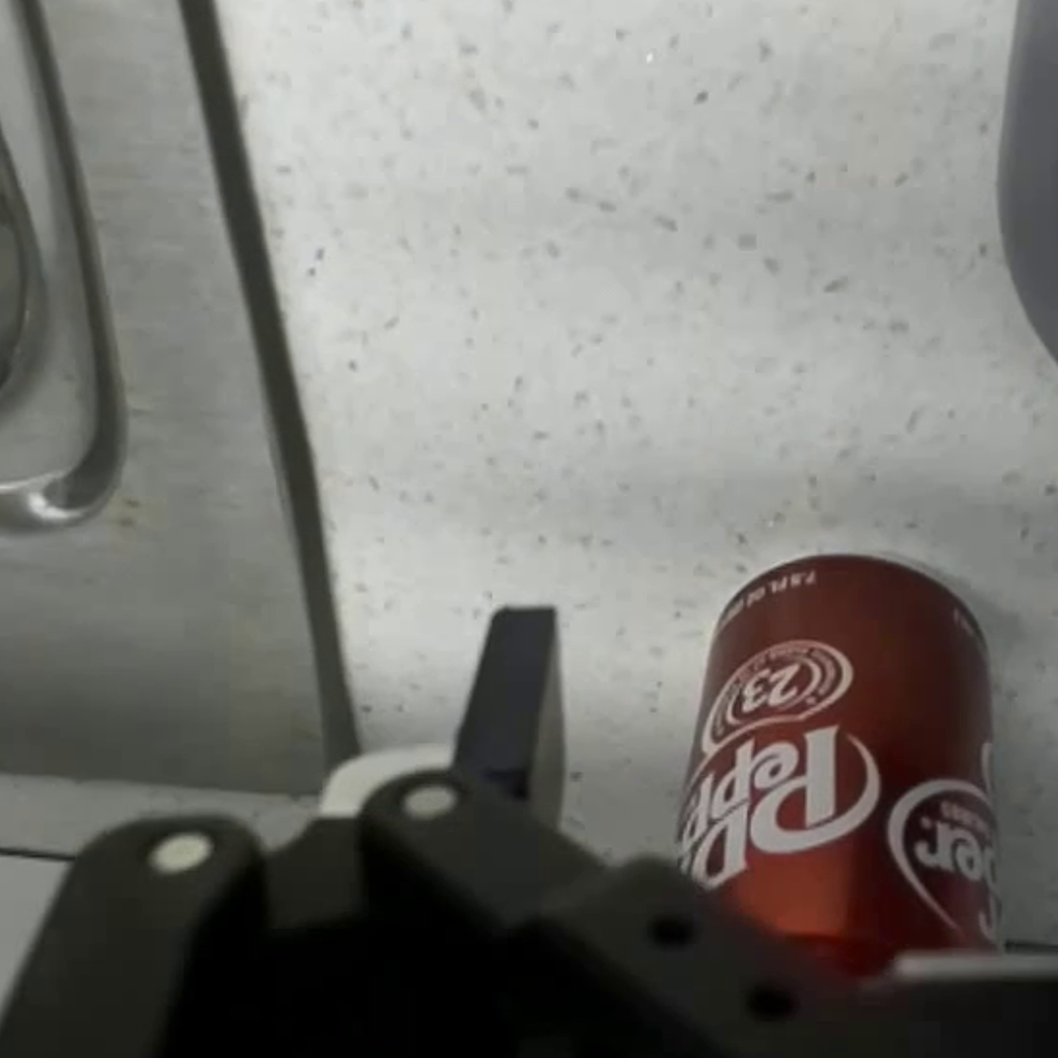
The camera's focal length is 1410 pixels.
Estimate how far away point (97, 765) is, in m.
0.351
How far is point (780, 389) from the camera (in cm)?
26.3
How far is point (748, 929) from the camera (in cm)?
8.9
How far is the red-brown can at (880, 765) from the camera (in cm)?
25.0
